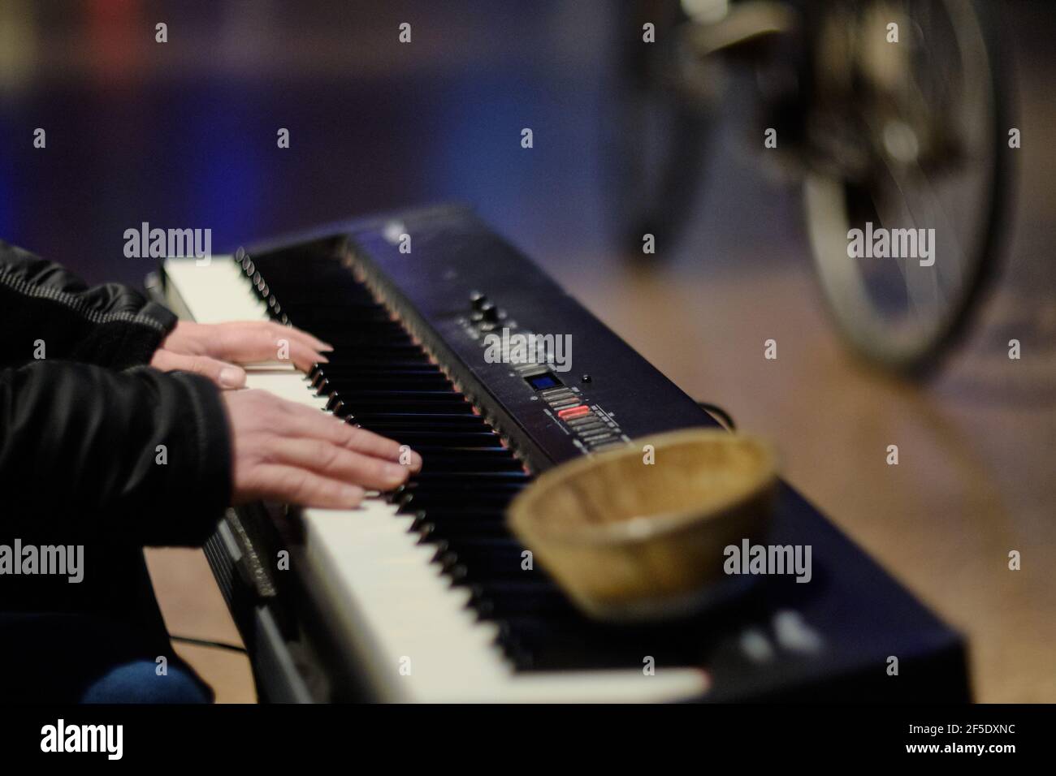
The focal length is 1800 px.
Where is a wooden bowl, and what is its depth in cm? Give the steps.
Location: (648, 522)
Endpoints: (534, 558), (775, 481)
Size in pixels = √((775 - 534)² + (558 - 481)²) = 253 px
Real size ≈ 19.1 cm
Depth = focal length × real size / size in pixels = 1800 × 19.1 / 253 = 135.9 cm
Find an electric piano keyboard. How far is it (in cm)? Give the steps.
Location: (479, 454)
Endpoints: (169, 302), (961, 695)
Size in pixels = √((961 - 169)² + (695 - 302)²) = 884 px
Real size ≈ 77.4 cm
Depth = focal length × real size / size in pixels = 1800 × 77.4 / 884 = 157.6 cm
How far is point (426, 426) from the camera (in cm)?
170.7
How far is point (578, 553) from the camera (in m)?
1.327
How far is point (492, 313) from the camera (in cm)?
191.0
